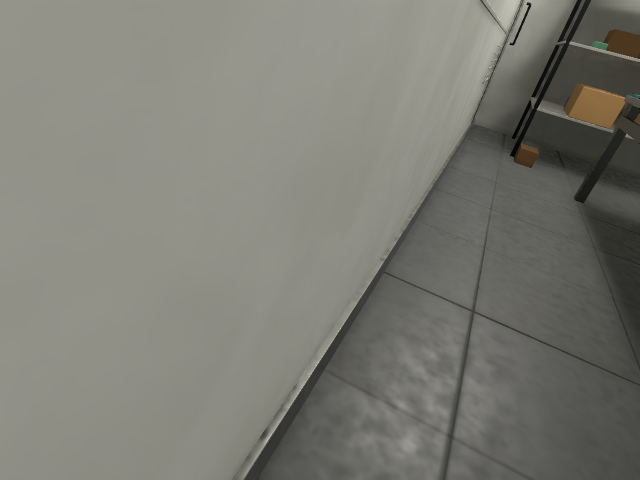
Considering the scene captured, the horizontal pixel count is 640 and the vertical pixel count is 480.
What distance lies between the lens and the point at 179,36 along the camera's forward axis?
0.204 meters

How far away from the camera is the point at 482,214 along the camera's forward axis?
241.6cm

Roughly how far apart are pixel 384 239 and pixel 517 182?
2.294 metres

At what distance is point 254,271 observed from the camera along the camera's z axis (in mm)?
421

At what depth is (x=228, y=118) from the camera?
27.1 cm

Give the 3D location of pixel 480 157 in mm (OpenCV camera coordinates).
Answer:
(1407, -723, 3588)

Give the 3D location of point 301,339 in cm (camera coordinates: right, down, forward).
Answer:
(-3.5, 18.9, 77.6)

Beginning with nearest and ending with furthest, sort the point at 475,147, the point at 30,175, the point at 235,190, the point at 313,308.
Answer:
1. the point at 30,175
2. the point at 235,190
3. the point at 313,308
4. the point at 475,147

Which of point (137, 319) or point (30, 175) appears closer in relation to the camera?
point (30, 175)

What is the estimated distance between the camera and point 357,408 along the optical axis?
1042 millimetres

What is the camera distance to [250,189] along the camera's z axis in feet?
1.115

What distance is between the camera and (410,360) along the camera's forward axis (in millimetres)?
1234

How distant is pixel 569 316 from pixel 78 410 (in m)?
1.839

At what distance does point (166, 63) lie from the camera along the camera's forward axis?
0.667 feet

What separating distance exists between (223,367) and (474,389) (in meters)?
0.973

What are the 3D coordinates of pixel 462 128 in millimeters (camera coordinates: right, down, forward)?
(1074, -840, 3084)

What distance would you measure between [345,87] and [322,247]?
263 mm

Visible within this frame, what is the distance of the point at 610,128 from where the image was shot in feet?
11.774

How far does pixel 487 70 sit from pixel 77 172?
3366 millimetres

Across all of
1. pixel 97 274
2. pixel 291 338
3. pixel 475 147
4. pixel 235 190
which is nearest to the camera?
pixel 97 274

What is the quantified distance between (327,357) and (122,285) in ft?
2.919

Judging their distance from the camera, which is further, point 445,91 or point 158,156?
point 445,91

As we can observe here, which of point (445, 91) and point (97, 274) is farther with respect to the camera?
point (445, 91)
